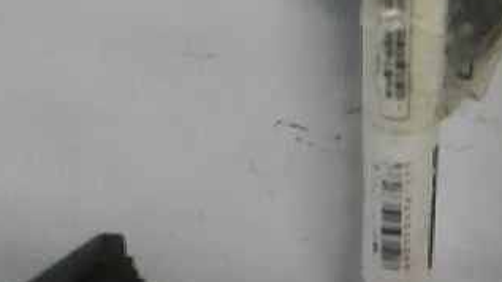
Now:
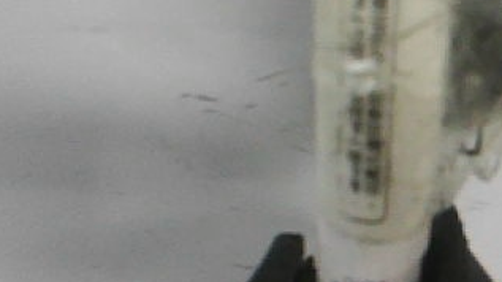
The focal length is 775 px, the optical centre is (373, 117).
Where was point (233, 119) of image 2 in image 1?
[322, 154]
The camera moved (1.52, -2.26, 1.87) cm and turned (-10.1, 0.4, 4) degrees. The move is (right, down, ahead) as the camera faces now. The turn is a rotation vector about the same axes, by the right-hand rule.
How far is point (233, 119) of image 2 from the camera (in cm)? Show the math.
In image 1: (322, 154)
Lens distortion: small
Without the rotation = (322, 154) rotated by (10.1, -0.4, -4) degrees = (314, 21)
Disparity in y = 21 - 119 = -98 px
Pixels from centre = 21 - 117 = -96 px
Depth = (focal length × move down - pixels from centre × move ahead) / disparity = (775 × (-2.26) - (-96) × 1.87) / (-98) = (-1751.5 - (-179.52)) / (-98) = -1571.98 / (-98) = 16.0 cm
